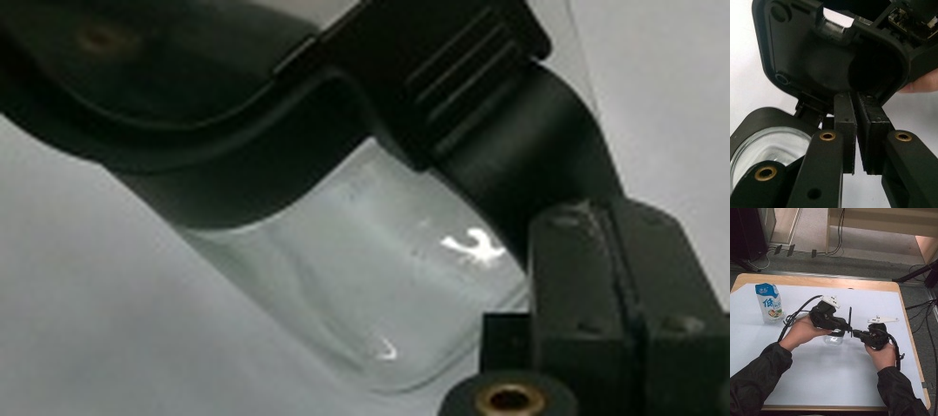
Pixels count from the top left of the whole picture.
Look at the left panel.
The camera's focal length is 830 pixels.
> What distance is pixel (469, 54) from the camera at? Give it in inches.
It's roughly 3.5 inches from the lens.
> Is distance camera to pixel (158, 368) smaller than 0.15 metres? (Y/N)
N
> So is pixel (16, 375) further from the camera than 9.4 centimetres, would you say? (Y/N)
Y
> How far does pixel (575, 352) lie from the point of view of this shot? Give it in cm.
The camera is 7.5 centimetres from pixel (575, 352).
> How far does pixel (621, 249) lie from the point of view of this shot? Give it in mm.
It's 90 millimetres away.
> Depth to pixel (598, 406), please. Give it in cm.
The camera is 7.5 centimetres from pixel (598, 406).
